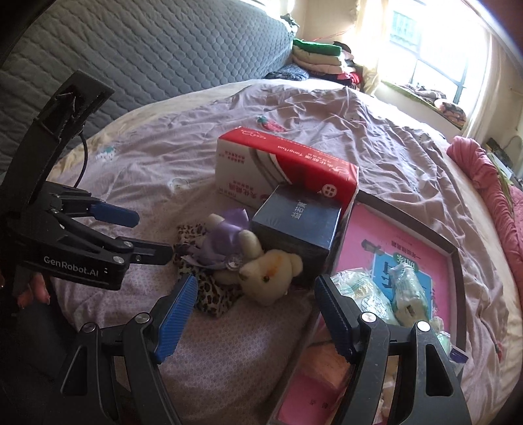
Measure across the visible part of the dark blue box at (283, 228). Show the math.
Physical span ≈ 7.5 cm
Endpoints: (253, 216), (330, 249)
Span in pixels = √((330 − 253)² + (249 − 216)²) = 84 px
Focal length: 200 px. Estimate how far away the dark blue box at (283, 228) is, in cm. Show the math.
Depth = focal length × physical span ÷ span in pixels = 200 × 7.5 ÷ 84 = 17.9 cm
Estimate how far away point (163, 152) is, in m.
0.339
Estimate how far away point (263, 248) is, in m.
0.187
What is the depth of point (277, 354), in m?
0.154
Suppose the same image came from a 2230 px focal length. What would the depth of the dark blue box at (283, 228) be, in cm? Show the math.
Depth = focal length × physical span ÷ span in pixels = 2230 × 7.5 ÷ 84 = 199.1 cm
